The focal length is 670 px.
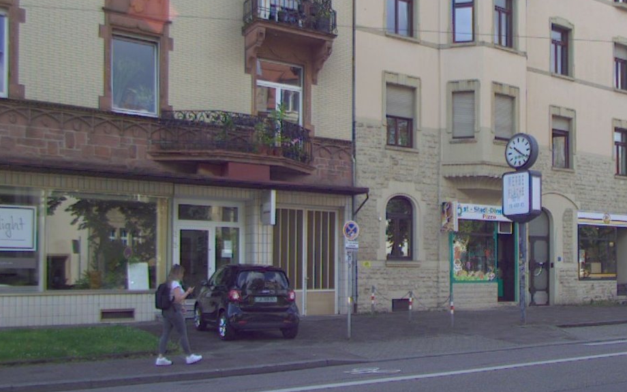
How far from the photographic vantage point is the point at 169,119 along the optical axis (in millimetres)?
18073

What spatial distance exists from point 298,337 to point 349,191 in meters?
7.53

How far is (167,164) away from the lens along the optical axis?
18.0m

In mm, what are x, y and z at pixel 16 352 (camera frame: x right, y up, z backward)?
(-4623, -2380, -10926)

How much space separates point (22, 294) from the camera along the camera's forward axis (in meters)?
16.1

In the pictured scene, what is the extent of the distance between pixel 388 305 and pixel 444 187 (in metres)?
4.37

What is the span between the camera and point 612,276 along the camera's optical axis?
26.3 m

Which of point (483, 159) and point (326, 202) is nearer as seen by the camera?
point (326, 202)

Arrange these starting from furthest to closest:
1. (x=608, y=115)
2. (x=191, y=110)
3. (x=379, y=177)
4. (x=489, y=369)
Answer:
(x=608, y=115)
(x=379, y=177)
(x=191, y=110)
(x=489, y=369)

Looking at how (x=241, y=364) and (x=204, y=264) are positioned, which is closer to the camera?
(x=241, y=364)

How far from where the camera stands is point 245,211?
1927 centimetres

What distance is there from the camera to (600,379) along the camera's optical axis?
338 inches

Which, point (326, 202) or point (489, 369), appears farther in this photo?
point (326, 202)

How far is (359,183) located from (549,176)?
920 cm

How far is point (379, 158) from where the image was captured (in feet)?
69.6

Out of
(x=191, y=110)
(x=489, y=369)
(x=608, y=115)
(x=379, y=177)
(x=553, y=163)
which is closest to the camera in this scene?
(x=489, y=369)

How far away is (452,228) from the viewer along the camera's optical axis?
881 inches

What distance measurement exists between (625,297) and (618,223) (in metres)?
3.20

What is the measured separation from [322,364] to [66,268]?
43.7ft

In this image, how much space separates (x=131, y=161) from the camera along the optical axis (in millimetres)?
17560

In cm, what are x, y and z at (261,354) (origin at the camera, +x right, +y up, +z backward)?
(-90, -269, -1183)

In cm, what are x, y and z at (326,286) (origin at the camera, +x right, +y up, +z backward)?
(44, -264, -2029)

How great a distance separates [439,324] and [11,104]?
1120 centimetres
